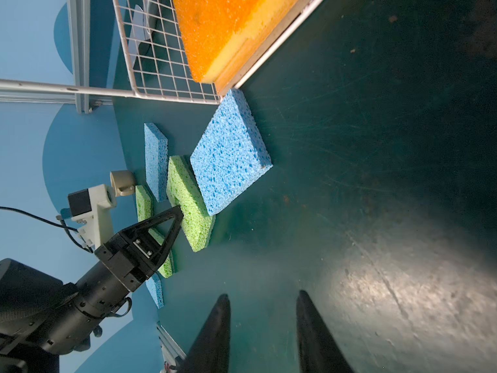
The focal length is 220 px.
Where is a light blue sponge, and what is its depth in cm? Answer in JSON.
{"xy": [156, 285], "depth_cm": 57.0}
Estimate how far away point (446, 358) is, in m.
0.112
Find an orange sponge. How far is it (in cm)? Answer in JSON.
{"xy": [225, 29], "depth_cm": 15.5}
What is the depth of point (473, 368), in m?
0.104
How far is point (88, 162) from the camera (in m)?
0.691
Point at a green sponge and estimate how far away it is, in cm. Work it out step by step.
Location: (182, 191)
Opposite edges: (169, 160), (208, 242)
Size in the image = sqrt((208 - 169)^2 + (242 - 160)^2) = 91 px
Real size: about 12.5 cm
Depth = focal length * real size / size in the image = 220 * 12.5 / 91 = 30.2 cm
